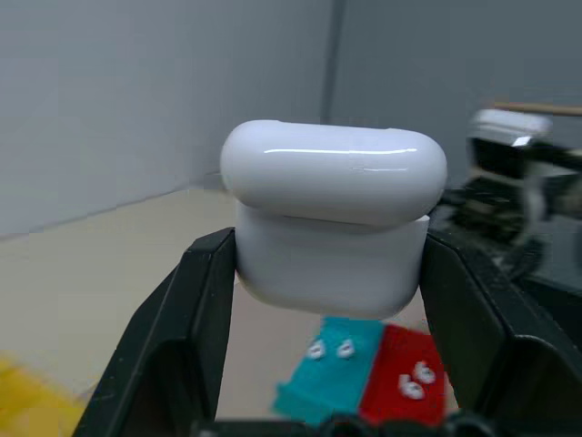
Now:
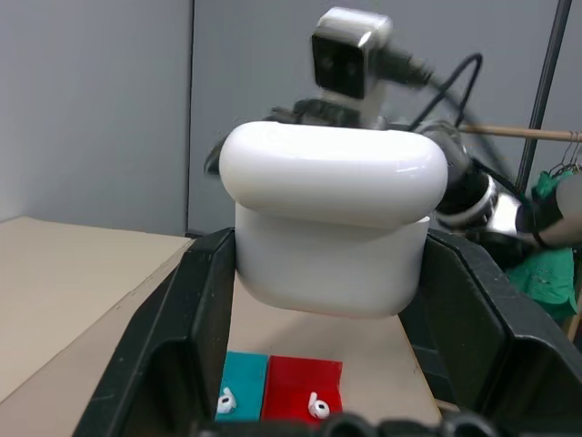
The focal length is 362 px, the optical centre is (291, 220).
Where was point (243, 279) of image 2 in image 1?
on the gripper
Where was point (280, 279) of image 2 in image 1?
moved
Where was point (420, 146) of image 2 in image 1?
on the gripper
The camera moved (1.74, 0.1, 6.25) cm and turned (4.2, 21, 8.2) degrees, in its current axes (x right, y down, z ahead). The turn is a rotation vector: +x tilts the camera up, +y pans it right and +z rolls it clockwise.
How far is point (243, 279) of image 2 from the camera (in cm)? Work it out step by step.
In image 1: it moves with the camera, so can't triangulate
Depth by eye: about 9.8 cm
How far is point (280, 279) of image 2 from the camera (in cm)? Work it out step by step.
In image 1: it moved, so can't triangulate
Depth by eye: about 9.4 cm
